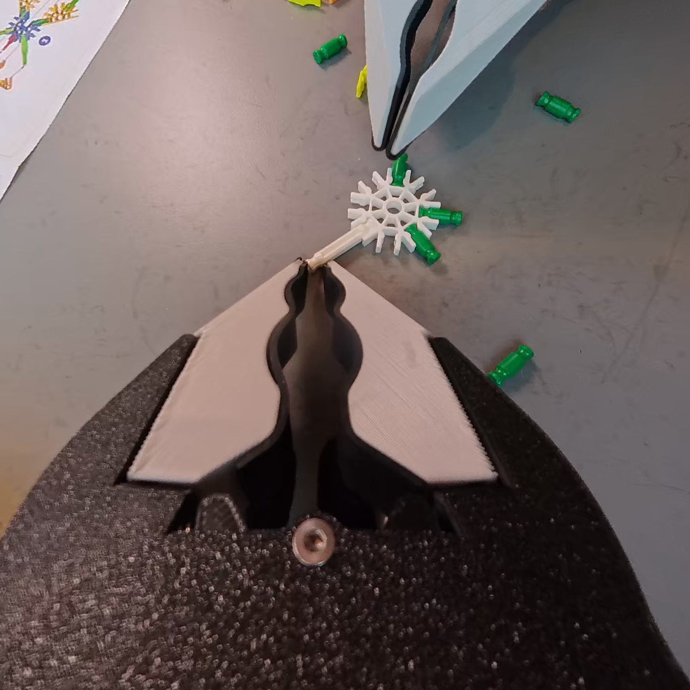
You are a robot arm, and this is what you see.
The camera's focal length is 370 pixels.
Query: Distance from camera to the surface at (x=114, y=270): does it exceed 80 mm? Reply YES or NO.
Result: YES
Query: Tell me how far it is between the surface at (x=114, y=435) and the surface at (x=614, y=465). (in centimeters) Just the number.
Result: 15.5
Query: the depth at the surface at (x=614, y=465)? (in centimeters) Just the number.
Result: 14.0
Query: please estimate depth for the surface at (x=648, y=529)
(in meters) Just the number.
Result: 0.137
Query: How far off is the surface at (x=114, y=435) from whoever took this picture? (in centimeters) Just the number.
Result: 7.0
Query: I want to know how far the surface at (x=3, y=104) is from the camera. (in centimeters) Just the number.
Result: 16.7
